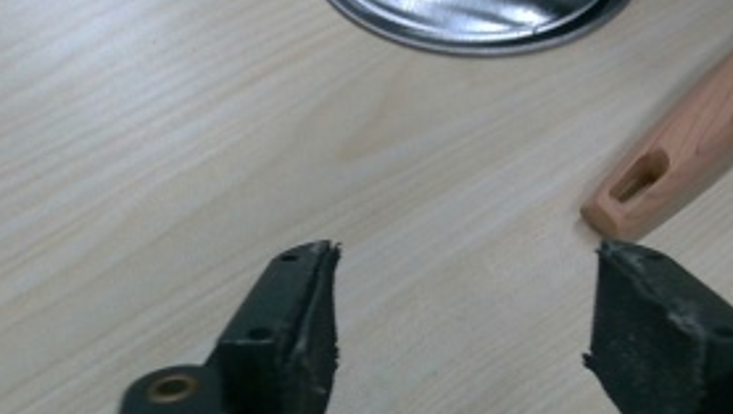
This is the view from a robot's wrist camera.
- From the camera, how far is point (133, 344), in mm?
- 175 mm.
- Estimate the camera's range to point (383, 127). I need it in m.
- 0.212 m.
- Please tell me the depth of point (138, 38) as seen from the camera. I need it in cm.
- 24.4 cm.
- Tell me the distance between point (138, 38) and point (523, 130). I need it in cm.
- 15.8 cm.
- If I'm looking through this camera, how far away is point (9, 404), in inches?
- 6.6 in.
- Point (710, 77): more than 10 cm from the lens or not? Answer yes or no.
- Yes.
